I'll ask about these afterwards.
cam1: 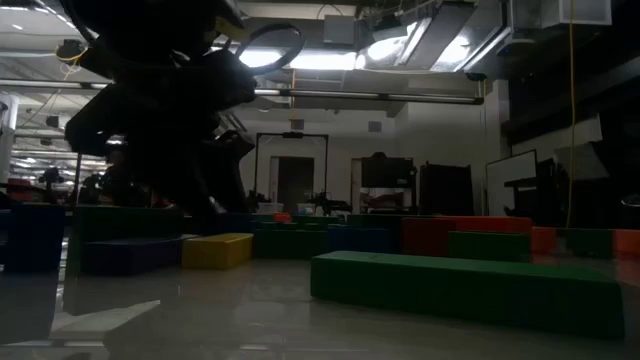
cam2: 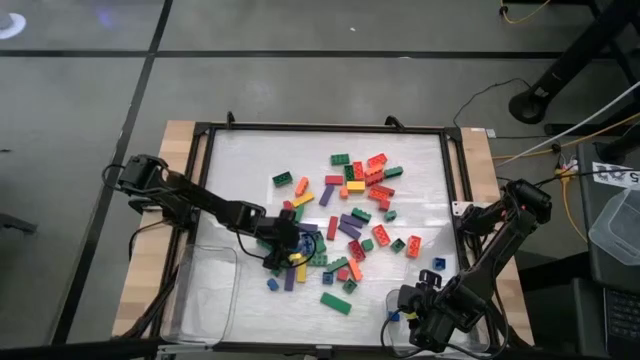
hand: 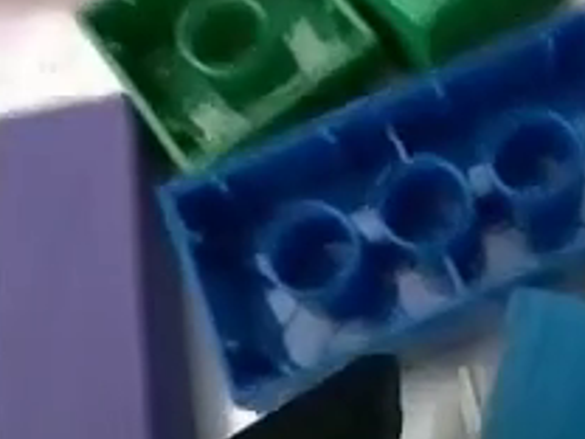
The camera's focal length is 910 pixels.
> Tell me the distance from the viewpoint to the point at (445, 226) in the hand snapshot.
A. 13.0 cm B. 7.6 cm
A. 13.0 cm
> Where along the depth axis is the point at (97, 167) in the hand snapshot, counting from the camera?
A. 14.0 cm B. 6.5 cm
A. 14.0 cm
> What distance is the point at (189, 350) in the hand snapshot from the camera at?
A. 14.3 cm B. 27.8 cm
A. 14.3 cm
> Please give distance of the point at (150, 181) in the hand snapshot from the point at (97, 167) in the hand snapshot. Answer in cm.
0.8 cm.
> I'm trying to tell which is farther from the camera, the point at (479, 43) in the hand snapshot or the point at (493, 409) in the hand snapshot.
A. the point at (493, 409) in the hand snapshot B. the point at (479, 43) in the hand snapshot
B. the point at (479, 43) in the hand snapshot
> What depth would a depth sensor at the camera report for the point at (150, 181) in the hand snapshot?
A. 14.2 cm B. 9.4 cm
A. 14.2 cm
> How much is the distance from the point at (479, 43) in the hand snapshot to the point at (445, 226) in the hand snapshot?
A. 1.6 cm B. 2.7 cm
B. 2.7 cm
